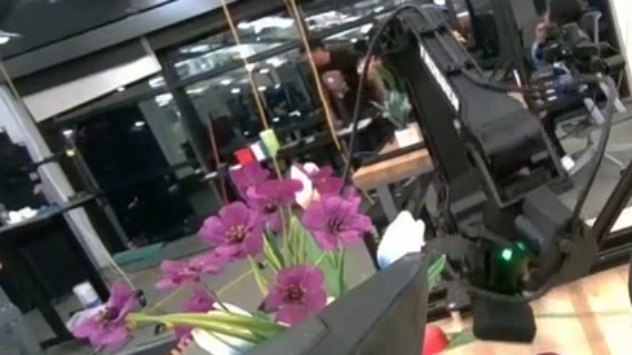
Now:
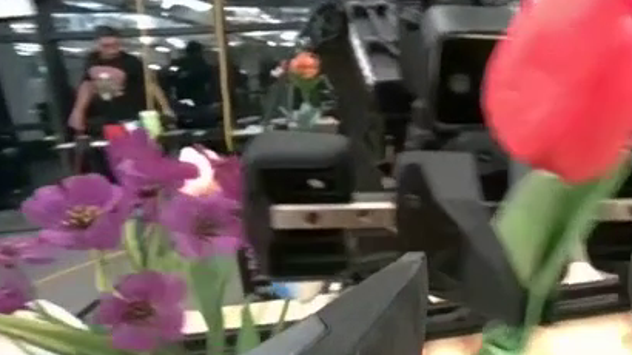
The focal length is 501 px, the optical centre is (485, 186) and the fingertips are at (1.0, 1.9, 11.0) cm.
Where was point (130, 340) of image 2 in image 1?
[289, 317]
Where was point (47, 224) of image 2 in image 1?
[216, 243]
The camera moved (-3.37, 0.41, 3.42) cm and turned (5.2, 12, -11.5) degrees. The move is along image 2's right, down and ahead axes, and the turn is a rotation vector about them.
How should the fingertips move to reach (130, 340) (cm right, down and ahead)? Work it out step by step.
In image 1: (289, 317)
Lens distortion: small, but the shift is too small to rely on once the turn is undone
Depth by eye ≈ 20.7 cm
Right of the camera ≈ -14.9 cm
Down from the camera ≈ 6.4 cm
Offset = (right, down, depth) − fingertips = (-14.9, 6.4, 20.7) − (1.0, 1.9, 11.0) = (-15.9, 4.5, 9.7) cm
Between the fingers? no
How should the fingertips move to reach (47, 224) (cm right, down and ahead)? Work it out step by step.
In image 1: (216, 243)
Lens distortion: small, but the shift is too small to rely on once the turn is undone
Depth by eye ≈ 19.2 cm
Right of the camera ≈ -17.1 cm
Down from the camera ≈ 1.5 cm
Offset = (right, down, depth) − fingertips = (-17.1, 1.5, 19.2) − (1.0, 1.9, 11.0) = (-18.1, -0.4, 8.2) cm
Between the fingers? no
